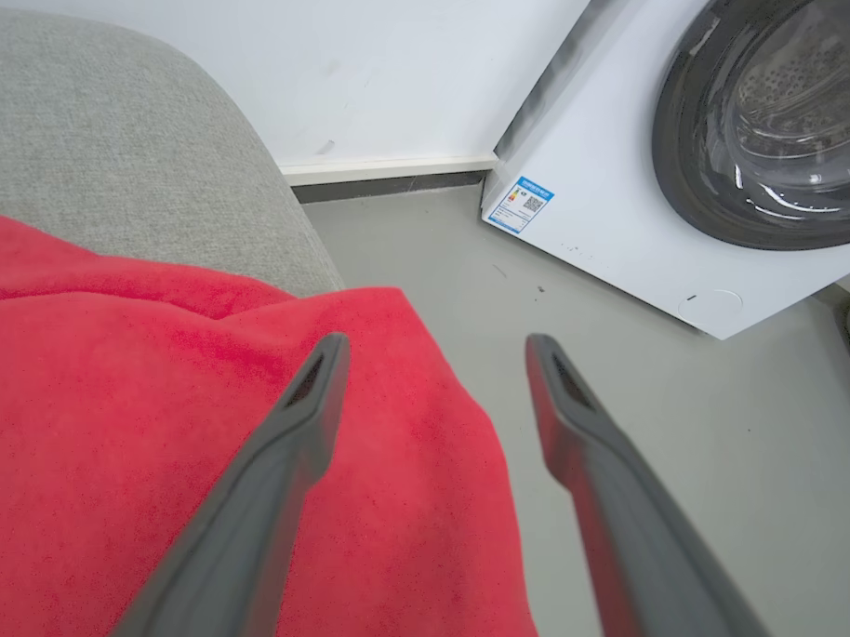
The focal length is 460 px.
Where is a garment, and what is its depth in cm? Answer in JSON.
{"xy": [65, 387], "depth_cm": 12.0}
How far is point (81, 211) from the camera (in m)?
0.173
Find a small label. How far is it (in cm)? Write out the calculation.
Pixel: (528, 196)
Opposite edges: (503, 227), (537, 185)
Size in the image = sqrt((537 - 503)^2 + (227 - 185)^2) = 54 px
Actual size ≈ 9.8 cm
Distance from the camera = focal length * actual size / size in the image = 460 * 9.8 / 54 = 83.5 cm
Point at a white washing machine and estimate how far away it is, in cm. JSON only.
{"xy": [755, 133], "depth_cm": 60.1}
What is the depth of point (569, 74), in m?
0.657
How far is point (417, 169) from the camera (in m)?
0.762
